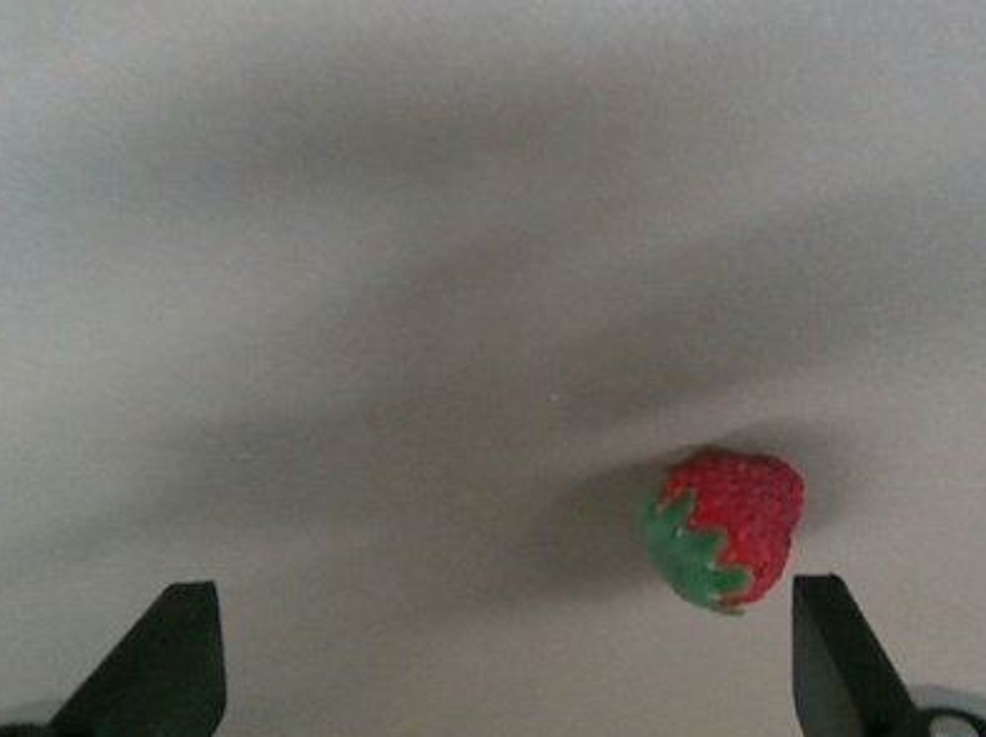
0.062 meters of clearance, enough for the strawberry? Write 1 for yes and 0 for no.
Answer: 1
